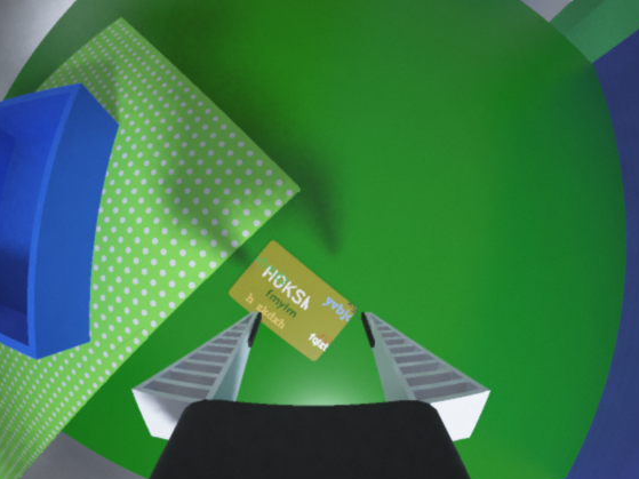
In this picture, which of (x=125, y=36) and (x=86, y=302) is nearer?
(x=86, y=302)

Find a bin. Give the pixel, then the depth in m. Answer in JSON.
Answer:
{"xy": [14, 220], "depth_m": 0.169}

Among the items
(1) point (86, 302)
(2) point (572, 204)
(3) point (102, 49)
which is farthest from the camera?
(2) point (572, 204)

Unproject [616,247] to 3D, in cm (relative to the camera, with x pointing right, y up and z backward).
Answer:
(51.4, -2.1, -30.6)

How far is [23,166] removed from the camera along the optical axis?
6.91 inches

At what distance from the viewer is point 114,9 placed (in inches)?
8.45

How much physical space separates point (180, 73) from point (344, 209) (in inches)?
7.94

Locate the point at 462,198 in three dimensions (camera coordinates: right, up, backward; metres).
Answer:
(0.137, 0.038, -0.250)

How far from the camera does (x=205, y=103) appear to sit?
0.22 m

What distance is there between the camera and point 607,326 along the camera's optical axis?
28.3cm

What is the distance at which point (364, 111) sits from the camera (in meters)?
0.24

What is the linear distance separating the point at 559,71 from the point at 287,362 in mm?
632

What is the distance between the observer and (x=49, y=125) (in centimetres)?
16.7

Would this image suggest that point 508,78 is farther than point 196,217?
Yes

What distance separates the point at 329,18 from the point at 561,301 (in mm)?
434

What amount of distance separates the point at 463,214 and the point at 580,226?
0.759 feet

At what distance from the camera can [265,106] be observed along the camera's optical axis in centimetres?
22.9

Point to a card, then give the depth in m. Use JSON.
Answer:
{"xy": [293, 301], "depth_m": 0.213}

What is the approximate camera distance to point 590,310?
27.5cm
